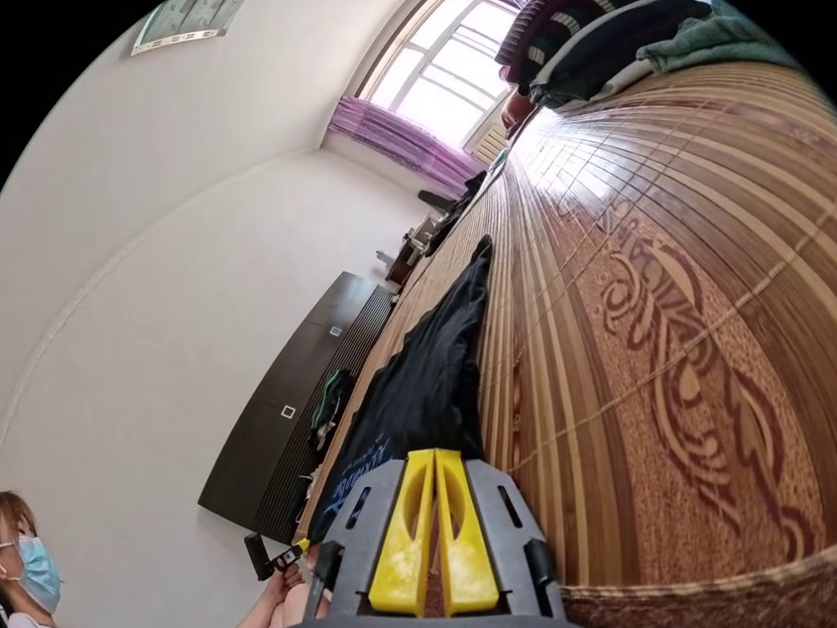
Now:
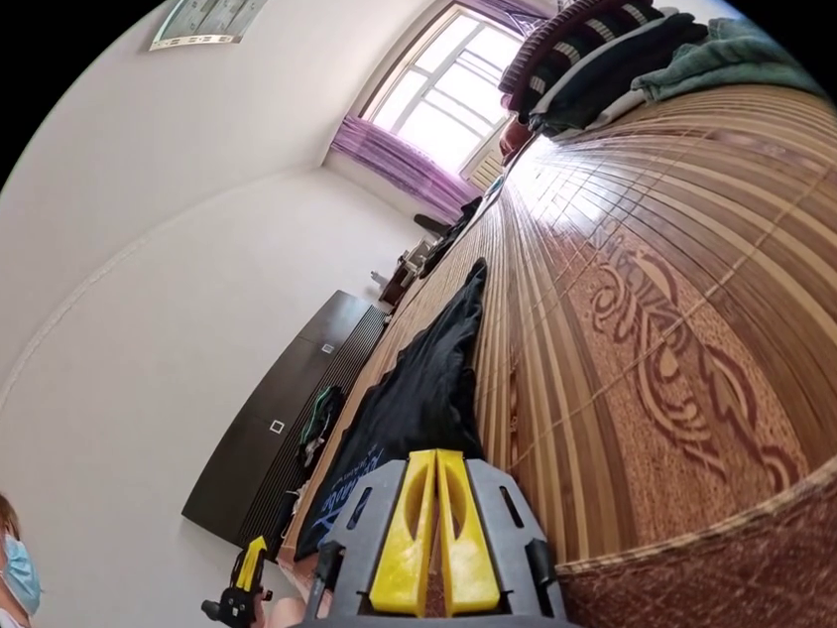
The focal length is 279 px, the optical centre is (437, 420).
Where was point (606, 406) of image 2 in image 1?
[616, 422]
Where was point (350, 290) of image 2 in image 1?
[356, 270]
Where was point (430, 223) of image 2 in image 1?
[435, 199]
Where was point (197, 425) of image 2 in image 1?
[209, 415]
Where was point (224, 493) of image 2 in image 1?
[239, 480]
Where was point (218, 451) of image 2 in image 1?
[231, 440]
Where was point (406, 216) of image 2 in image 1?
[409, 193]
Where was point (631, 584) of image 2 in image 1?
[629, 621]
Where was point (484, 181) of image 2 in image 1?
[488, 154]
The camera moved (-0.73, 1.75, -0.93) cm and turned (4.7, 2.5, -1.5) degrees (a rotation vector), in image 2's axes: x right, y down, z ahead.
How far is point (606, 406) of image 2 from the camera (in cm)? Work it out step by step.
In image 1: (616, 422)
Lens distortion: too large to triangulate
Depth by eye ≈ 11.4 cm
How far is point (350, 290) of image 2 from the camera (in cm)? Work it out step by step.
In image 1: (356, 270)
Lens distortion: too large to triangulate
Depth by eye ≈ 315.5 cm
